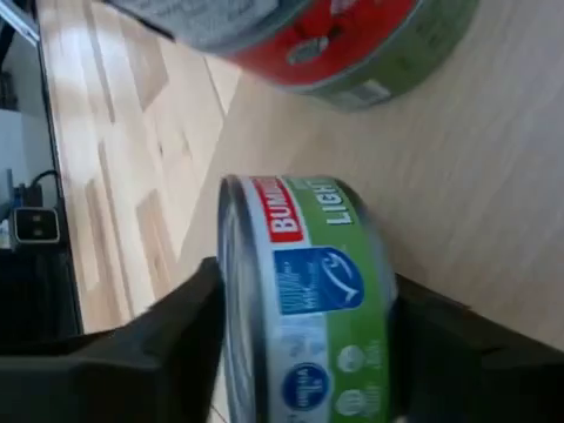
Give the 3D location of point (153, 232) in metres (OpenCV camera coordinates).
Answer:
(-0.109, 0.017, 0.318)

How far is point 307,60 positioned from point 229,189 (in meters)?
0.042

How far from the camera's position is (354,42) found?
10.4cm

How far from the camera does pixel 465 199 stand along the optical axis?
0.123 metres

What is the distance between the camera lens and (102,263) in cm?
37.3

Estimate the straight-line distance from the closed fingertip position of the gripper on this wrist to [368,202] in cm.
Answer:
4.9

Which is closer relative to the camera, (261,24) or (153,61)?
(261,24)

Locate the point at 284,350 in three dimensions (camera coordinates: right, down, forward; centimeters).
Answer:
(0.0, 2.8, 7.6)

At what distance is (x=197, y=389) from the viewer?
0.075m

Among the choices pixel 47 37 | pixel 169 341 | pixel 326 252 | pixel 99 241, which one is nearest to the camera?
pixel 169 341

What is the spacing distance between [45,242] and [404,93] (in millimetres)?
414

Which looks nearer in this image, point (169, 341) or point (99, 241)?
point (169, 341)

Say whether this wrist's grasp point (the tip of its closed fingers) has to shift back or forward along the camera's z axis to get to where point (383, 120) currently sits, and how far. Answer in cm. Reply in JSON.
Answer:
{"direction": "forward", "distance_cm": 3.3}

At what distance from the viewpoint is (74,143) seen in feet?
1.452

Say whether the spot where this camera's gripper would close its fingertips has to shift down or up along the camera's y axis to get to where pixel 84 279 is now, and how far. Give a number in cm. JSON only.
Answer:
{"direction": "down", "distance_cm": 5.4}

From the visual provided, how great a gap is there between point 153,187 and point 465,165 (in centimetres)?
26.2

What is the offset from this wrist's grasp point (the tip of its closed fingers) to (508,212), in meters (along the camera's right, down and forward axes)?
(0.062, -0.019, 0.006)

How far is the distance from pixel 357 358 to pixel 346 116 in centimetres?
10.1

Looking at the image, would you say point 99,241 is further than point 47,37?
No

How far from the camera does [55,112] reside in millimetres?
491

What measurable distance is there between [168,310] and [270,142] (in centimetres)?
11.7

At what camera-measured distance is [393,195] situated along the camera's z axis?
138 millimetres

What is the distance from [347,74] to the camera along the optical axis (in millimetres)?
116

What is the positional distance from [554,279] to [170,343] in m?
0.103

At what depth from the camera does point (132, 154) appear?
352 mm

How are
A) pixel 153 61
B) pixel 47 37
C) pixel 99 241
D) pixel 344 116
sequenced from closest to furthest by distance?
1. pixel 344 116
2. pixel 153 61
3. pixel 99 241
4. pixel 47 37

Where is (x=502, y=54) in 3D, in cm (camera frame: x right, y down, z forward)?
(6.8, -4.8, 12.1)
